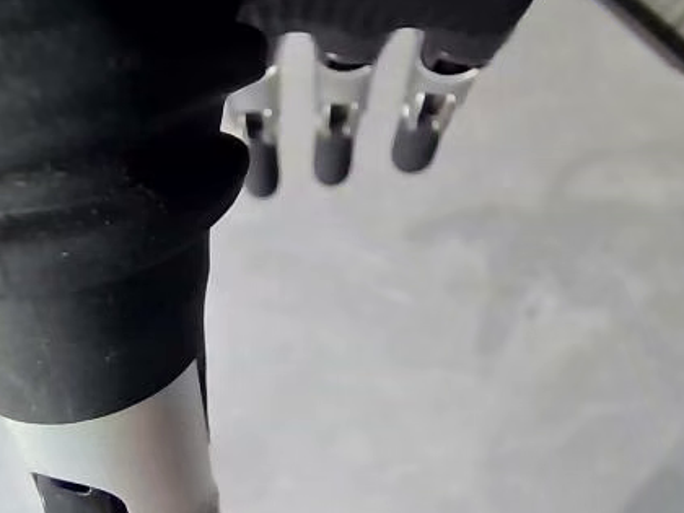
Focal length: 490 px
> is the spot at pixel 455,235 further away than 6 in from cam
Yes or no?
yes
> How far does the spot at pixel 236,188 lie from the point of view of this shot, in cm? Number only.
6.2
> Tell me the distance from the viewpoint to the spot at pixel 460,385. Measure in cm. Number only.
33.7
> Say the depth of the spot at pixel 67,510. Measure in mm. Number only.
69
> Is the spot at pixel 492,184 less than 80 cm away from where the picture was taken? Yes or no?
yes
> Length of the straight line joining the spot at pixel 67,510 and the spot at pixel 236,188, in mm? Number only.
52
